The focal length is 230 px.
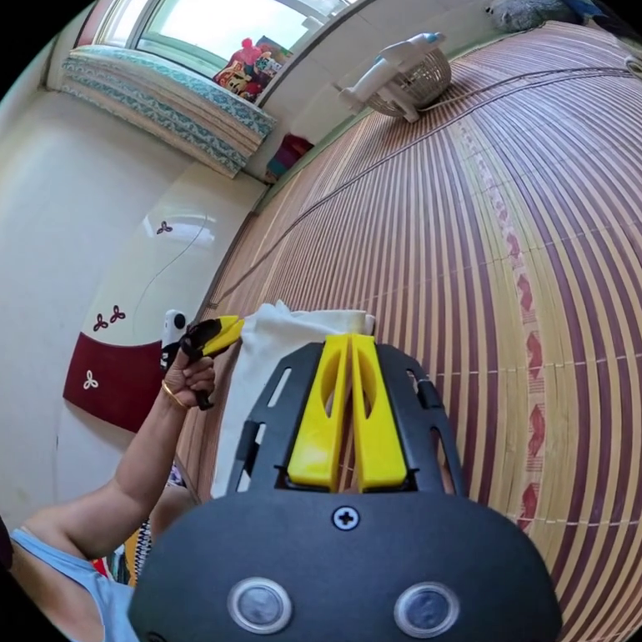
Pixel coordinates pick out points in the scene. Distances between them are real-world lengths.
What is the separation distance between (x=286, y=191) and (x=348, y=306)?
1.057 metres

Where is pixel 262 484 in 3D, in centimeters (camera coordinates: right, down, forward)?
(-1.7, 4.4, 5.3)

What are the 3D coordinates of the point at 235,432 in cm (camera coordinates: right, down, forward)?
(-12.8, 15.9, 30.6)

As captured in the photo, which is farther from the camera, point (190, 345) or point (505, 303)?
point (190, 345)

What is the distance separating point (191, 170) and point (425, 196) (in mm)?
1796

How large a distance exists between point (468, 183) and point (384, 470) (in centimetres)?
24.5

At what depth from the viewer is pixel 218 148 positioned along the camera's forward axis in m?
1.279

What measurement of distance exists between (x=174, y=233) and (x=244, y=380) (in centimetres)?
130.9

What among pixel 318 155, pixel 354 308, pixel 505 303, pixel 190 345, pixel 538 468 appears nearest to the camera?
pixel 538 468

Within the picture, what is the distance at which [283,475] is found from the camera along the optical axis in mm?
58

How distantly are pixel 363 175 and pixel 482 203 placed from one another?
0.301 meters

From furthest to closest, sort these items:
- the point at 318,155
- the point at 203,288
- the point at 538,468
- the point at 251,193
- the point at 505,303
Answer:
the point at 251,193
the point at 203,288
the point at 318,155
the point at 505,303
the point at 538,468

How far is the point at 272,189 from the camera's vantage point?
150.9 cm

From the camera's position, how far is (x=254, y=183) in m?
1.571

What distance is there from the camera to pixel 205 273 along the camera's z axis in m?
1.255

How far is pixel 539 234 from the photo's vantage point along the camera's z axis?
0.103m

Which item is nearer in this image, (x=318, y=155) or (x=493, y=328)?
(x=493, y=328)

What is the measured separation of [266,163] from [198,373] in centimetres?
164.0

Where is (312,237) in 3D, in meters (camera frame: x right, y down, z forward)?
(-0.018, -0.157, 0.425)

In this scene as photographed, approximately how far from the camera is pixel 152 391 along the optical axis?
0.971m

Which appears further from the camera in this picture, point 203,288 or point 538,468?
point 203,288

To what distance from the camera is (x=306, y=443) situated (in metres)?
0.066

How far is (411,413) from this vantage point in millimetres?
71
